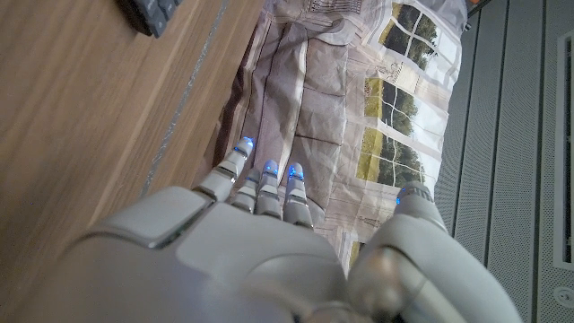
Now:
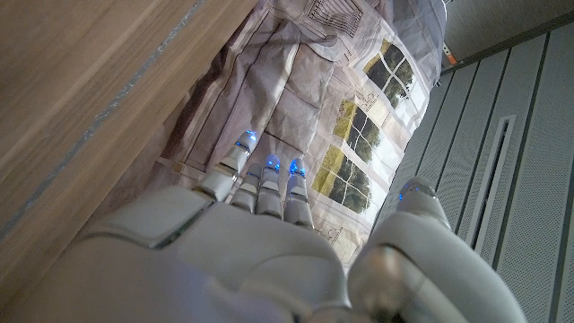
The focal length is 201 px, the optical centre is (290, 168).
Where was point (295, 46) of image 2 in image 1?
[304, 43]
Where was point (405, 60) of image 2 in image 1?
[423, 15]
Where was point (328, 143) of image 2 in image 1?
[362, 126]
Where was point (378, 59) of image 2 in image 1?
[393, 25]
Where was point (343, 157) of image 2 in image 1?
[382, 136]
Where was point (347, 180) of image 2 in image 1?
[393, 160]
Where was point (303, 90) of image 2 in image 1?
[322, 83]
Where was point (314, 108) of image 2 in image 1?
[338, 97]
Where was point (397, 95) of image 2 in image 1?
[424, 55]
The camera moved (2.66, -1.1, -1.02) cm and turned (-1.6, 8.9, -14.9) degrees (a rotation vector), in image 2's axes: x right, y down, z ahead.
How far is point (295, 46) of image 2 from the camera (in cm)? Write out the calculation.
Same point in image 1: (304, 43)
Lens distortion: small, but non-square pixels can throw off triangulation
Depth ~ 67.8 cm
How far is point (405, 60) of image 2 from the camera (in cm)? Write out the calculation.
Same point in image 1: (423, 15)
Lens distortion: small, but non-square pixels can throw off triangulation
Depth ~ 88.3 cm
